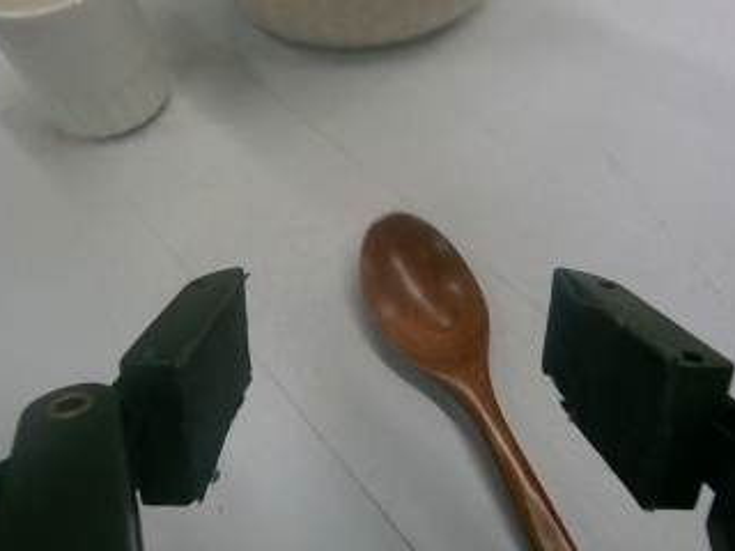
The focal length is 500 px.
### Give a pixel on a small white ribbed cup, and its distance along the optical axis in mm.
column 81, row 60, 207 mm

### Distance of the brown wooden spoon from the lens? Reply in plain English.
Approximately 176 mm.

